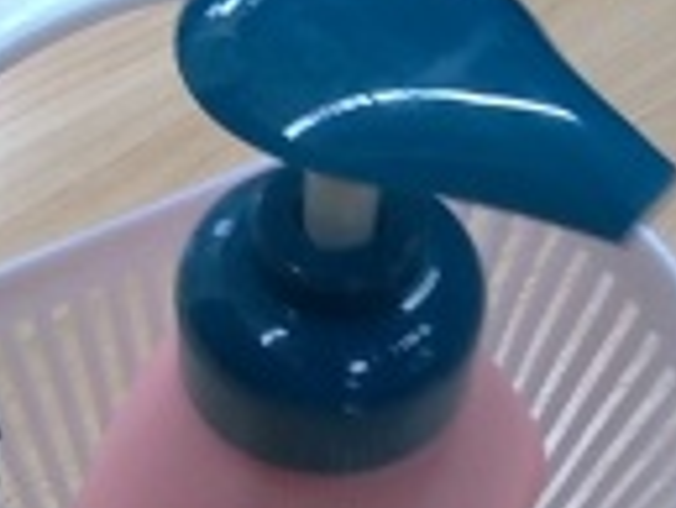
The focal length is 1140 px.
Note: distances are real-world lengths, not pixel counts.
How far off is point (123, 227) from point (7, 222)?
13.5 centimetres

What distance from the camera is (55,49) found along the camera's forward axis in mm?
352

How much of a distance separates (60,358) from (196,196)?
0.123 ft

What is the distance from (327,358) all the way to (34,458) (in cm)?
10.2

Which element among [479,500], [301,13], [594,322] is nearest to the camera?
[301,13]

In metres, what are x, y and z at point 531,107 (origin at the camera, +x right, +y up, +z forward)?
(0.016, 0.012, 0.096)

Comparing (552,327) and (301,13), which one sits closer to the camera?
(301,13)

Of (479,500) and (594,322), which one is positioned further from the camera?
(594,322)

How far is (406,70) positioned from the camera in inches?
3.90

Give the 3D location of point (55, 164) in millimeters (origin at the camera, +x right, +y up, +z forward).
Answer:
(-80, 25, 323)

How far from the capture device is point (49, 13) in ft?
0.49

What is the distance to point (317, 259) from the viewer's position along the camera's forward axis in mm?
127

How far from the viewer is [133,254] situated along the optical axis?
7.51 inches

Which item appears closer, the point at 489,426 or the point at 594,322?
the point at 489,426

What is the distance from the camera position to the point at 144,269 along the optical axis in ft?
0.64

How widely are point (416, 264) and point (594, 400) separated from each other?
3.46 inches

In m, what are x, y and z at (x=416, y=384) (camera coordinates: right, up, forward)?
(0.009, -0.015, 0.131)

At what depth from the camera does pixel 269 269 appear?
13.0cm

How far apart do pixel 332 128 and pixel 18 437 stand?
12.9 cm

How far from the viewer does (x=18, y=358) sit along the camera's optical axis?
192 millimetres

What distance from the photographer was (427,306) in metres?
0.13

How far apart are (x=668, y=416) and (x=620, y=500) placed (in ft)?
0.06

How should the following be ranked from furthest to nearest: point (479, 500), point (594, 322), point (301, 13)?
point (594, 322) > point (479, 500) > point (301, 13)
